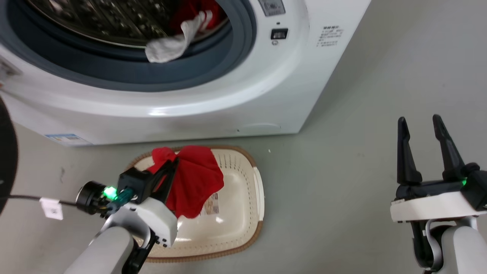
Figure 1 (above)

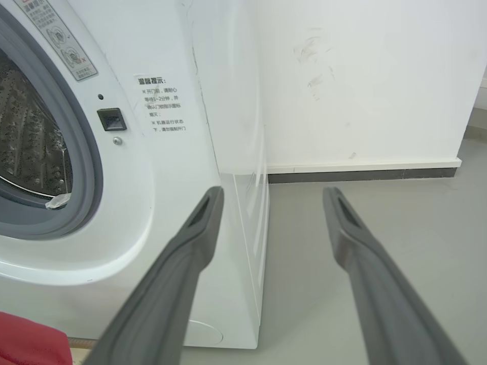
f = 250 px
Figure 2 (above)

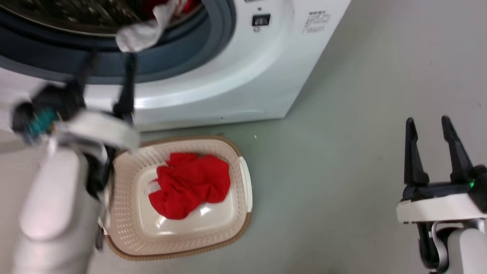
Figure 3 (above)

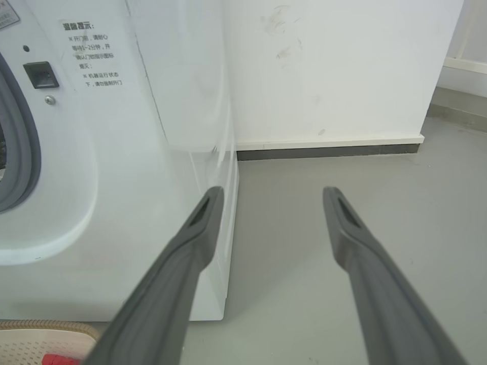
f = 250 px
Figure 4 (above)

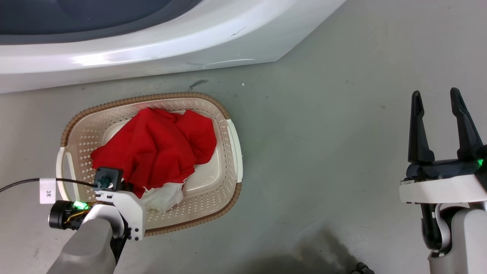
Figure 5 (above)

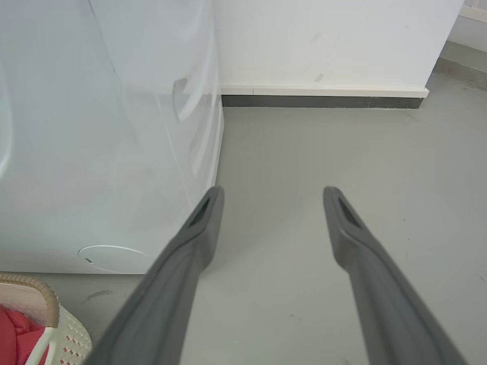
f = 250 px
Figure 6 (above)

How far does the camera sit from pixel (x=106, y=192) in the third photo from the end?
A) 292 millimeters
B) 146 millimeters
A) 292 millimeters
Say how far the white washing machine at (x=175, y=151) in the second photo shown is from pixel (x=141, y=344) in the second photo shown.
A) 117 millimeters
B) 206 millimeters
B) 206 millimeters
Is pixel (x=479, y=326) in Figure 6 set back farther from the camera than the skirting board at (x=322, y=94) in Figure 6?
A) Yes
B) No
B) No
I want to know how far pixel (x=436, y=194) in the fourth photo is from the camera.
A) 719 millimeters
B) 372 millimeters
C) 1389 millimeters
A) 719 millimeters
